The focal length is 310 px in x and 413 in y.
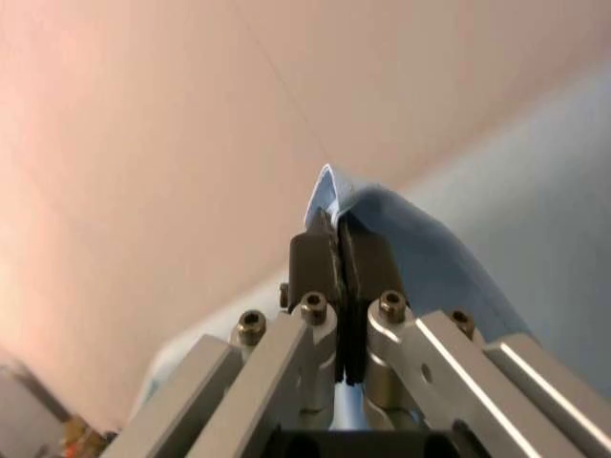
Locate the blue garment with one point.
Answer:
[419,254]

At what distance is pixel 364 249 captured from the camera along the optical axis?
4.75 inches

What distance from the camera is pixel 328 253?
120 mm

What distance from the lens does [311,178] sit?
630 millimetres
